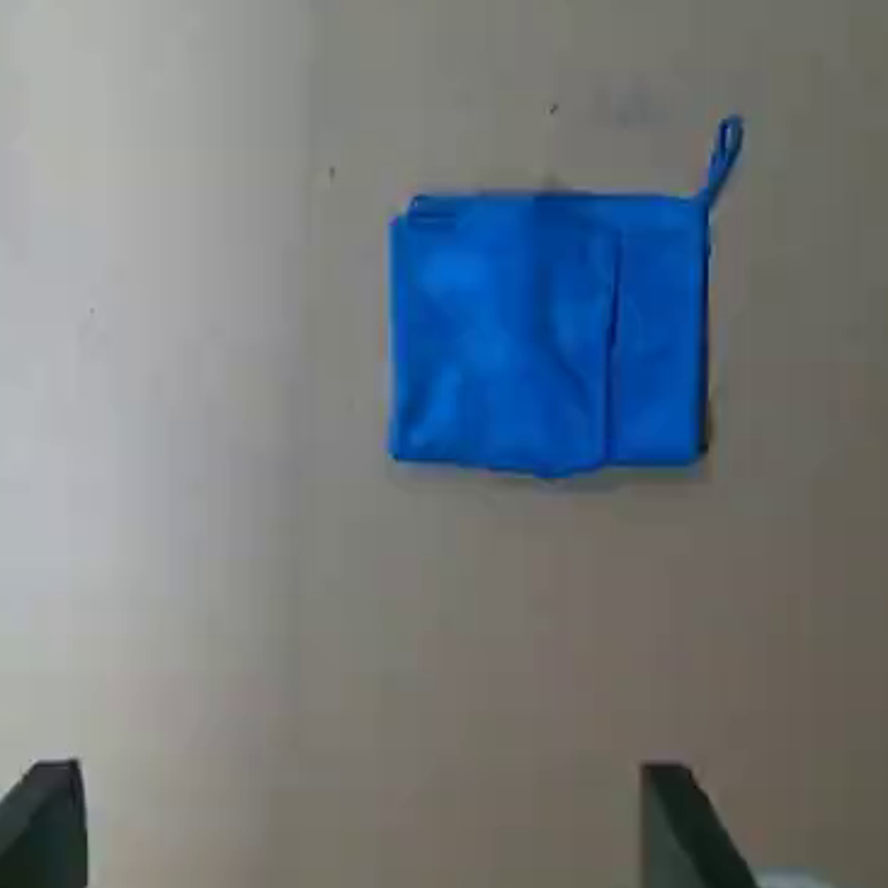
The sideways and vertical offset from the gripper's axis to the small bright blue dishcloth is 3.0 in to the right and 3.3 in up.
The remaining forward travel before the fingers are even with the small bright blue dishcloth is 14.2 in.
